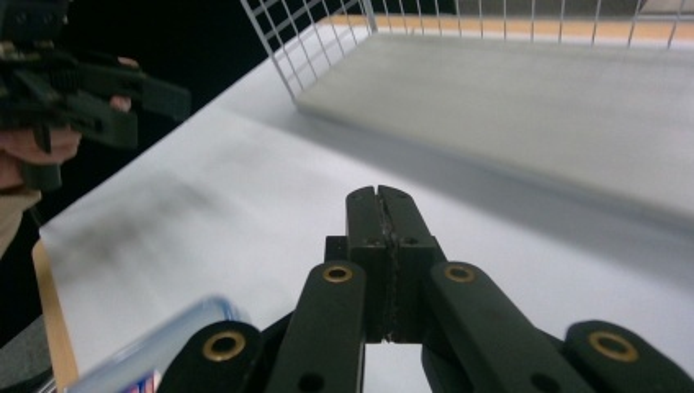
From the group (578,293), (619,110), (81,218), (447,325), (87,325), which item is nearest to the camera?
(447,325)

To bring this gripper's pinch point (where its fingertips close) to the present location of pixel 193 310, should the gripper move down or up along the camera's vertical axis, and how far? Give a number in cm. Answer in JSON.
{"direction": "down", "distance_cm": 6.1}

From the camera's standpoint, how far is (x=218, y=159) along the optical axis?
41.2 centimetres

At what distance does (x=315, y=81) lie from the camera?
43.3cm

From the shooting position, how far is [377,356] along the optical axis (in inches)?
8.21

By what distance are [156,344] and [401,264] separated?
189mm

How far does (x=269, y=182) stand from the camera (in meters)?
0.352

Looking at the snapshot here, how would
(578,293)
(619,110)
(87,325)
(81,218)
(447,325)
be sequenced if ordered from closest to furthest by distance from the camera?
(447,325), (578,293), (619,110), (87,325), (81,218)

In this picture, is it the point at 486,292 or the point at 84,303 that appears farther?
the point at 84,303

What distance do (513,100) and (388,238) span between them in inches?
10.11

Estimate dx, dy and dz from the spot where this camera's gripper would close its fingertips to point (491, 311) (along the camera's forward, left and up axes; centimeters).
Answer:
(-5.3, -1.5, -1.3)

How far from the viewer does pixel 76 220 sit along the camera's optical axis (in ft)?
1.406

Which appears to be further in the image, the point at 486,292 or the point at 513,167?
the point at 513,167

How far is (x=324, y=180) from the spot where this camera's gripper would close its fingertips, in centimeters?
21.8

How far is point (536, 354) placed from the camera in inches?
1.97

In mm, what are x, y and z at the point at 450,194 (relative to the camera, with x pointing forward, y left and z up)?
(268, -79, 2)

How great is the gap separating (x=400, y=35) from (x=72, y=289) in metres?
0.451

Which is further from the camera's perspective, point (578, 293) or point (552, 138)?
point (552, 138)

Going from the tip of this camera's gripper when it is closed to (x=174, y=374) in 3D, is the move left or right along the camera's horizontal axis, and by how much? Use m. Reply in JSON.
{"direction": "left", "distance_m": 0.033}

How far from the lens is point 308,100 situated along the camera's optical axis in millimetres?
405

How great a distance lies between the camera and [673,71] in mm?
253

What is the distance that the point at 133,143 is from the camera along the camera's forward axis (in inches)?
8.82

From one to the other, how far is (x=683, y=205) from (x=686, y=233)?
0.051 feet

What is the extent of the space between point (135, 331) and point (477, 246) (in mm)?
272

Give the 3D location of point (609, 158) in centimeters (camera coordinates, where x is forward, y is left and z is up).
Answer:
(22.5, -16.8, 2.4)

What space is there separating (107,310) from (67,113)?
0.605 feet

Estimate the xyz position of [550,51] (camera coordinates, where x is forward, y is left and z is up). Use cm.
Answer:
(31.3, -18.1, 12.8)
